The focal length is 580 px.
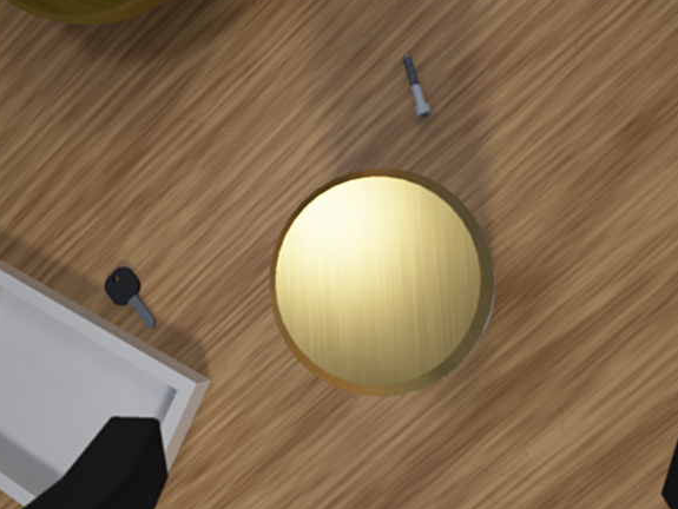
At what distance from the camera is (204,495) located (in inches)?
12.10

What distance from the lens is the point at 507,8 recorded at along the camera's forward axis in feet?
0.955

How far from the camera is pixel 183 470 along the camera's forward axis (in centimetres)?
31.2

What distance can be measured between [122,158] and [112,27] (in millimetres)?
82

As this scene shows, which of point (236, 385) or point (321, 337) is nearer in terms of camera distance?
point (321, 337)

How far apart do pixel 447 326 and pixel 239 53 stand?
0.222 metres

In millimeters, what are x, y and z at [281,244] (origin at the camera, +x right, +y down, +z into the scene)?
(-19, -3, 193)

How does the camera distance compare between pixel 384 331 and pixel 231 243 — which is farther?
pixel 231 243

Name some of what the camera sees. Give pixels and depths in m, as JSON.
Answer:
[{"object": "tray", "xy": [58, 382], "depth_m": 0.334}, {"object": "key", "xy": [127, 292], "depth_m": 0.328}, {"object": "bolt", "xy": [416, 90], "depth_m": 0.293}, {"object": "can", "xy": [381, 282], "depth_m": 0.182}]

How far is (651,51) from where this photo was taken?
0.890ft

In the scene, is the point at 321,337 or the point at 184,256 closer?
the point at 321,337

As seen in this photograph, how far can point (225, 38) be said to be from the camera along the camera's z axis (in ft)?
1.087

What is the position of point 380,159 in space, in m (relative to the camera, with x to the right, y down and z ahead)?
(0.021, -0.049, 0.301)

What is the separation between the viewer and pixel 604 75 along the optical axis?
27.6cm

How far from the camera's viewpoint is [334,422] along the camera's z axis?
293 mm

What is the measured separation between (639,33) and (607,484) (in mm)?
210

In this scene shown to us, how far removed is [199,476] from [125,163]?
0.596 feet

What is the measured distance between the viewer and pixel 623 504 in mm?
256
